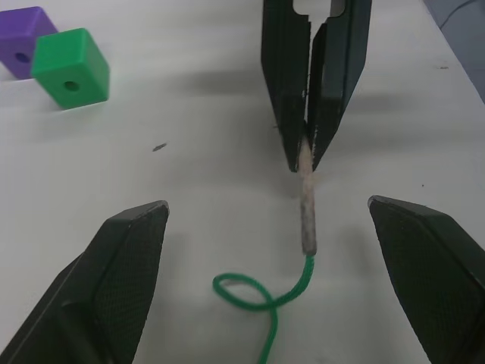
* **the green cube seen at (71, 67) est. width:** 43 mm.
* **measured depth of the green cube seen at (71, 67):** 151 mm.
